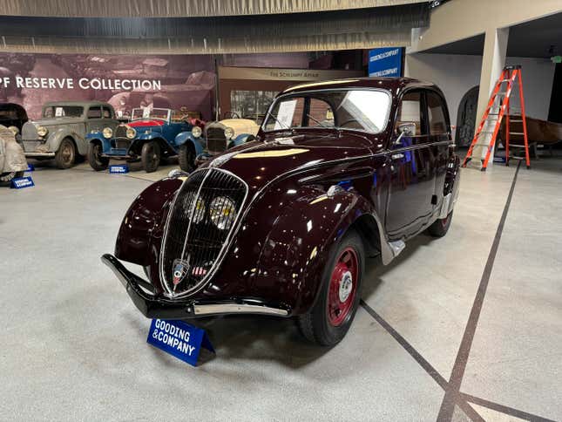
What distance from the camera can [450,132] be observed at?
3738mm

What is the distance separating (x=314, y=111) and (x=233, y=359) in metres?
2.01

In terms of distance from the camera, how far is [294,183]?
2.02m

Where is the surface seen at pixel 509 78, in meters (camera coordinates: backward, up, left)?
(-7.96, 2.82, -4.85)

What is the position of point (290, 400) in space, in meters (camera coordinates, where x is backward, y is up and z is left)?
(-1.66, -0.84, -0.04)

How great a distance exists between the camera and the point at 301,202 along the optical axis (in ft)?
6.31

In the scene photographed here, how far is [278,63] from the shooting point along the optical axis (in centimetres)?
1455

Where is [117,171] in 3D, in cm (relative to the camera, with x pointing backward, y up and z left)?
(-805, 85, 352)

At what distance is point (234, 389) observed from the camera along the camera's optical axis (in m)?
1.73

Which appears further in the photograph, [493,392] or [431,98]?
[431,98]

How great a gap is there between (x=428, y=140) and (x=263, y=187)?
1.84 meters

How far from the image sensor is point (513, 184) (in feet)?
21.8

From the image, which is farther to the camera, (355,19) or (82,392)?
(355,19)

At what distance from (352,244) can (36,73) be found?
1426 centimetres

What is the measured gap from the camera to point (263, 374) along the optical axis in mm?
1831

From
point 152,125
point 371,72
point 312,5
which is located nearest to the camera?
point 152,125

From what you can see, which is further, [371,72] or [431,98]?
[371,72]

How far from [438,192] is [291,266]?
2284 mm

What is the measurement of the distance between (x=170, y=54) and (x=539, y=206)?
38.2 ft

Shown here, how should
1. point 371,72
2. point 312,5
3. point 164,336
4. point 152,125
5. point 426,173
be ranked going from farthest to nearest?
point 371,72
point 312,5
point 152,125
point 426,173
point 164,336

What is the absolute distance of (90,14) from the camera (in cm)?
1064

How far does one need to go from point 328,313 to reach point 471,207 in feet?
12.9

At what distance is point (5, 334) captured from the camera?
2168 millimetres
